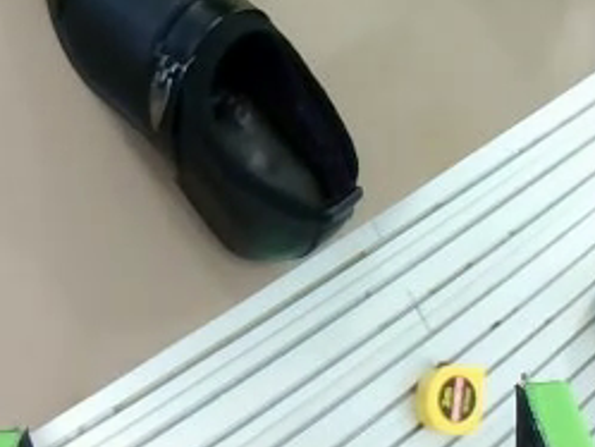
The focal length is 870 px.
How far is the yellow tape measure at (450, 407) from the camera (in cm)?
73.1
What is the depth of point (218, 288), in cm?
51.2
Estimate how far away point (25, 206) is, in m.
0.473
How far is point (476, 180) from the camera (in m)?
0.776
